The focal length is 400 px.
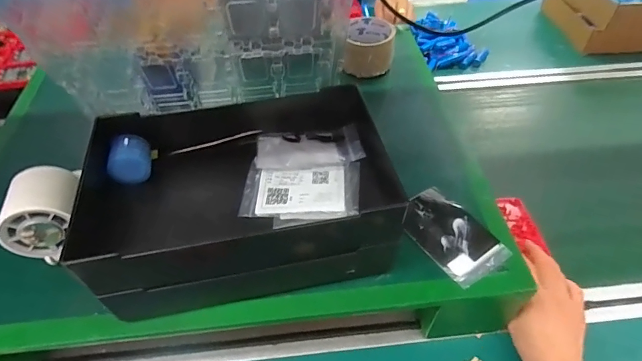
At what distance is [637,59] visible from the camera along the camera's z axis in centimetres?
81.6

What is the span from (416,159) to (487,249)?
0.421 feet

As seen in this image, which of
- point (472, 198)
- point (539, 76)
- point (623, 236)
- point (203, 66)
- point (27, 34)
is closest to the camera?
point (27, 34)

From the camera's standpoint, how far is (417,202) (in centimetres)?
44.3

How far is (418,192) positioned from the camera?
44.9cm

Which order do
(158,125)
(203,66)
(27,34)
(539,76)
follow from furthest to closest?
(539,76)
(158,125)
(203,66)
(27,34)

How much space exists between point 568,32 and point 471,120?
0.295 meters

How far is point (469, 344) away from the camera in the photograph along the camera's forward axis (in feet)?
1.464

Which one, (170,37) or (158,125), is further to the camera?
(158,125)

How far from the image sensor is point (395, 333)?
1.504 ft

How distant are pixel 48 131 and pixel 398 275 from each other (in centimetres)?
47.8

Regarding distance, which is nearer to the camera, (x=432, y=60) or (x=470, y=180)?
(x=470, y=180)

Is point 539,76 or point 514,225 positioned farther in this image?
point 539,76

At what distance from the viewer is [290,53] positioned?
0.360 metres

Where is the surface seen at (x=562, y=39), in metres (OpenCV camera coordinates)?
(0.500, -0.291, 0.830)

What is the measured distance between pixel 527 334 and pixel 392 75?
1.272ft

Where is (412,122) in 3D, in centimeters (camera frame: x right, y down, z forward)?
(11.9, -7.5, 52.1)

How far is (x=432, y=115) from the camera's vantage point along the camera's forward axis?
21.49 inches

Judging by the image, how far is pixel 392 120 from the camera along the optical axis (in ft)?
1.692

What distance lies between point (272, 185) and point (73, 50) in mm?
200

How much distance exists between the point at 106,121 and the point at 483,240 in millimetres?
384

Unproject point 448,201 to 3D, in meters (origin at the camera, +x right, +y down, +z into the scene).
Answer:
(0.141, 0.023, 0.444)

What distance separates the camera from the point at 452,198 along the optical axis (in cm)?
44.5
